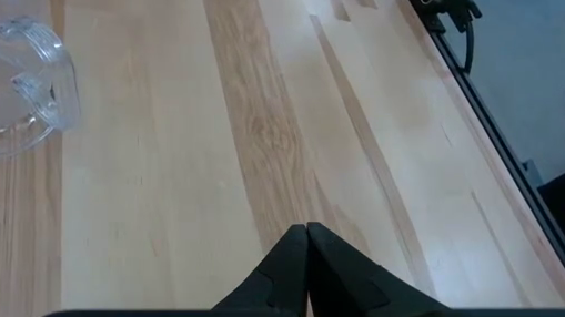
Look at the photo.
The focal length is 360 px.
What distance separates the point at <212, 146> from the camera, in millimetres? 202 mm
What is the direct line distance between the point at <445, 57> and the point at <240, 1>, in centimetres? 21.2 cm
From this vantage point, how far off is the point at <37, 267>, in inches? 5.4 in
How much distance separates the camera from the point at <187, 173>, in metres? 0.187 m
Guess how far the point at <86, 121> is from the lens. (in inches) 7.1 in
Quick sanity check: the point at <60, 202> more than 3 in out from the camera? yes
